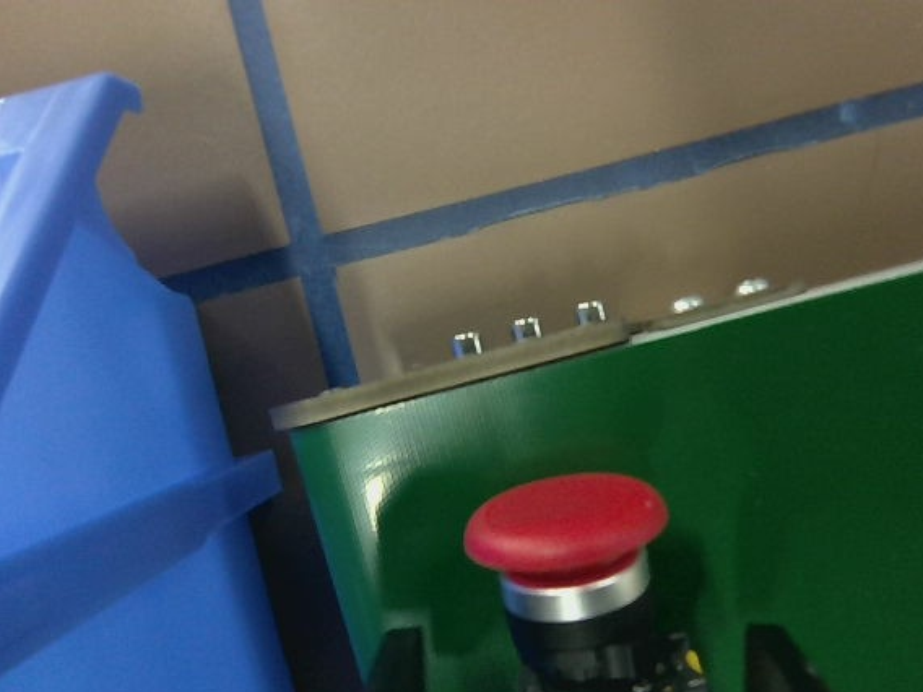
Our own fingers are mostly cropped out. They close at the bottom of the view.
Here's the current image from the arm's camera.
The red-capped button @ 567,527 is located 3.3 cm from the end effector's fingertips.
